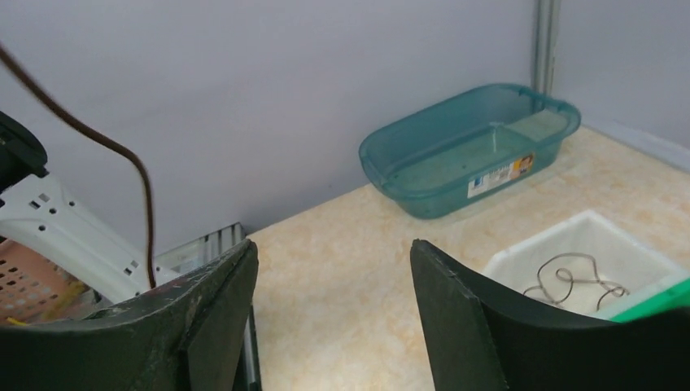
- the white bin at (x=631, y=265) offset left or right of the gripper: right by 332mm
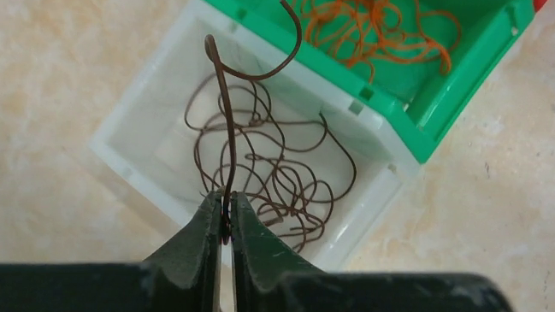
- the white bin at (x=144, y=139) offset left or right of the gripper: left by 63mm
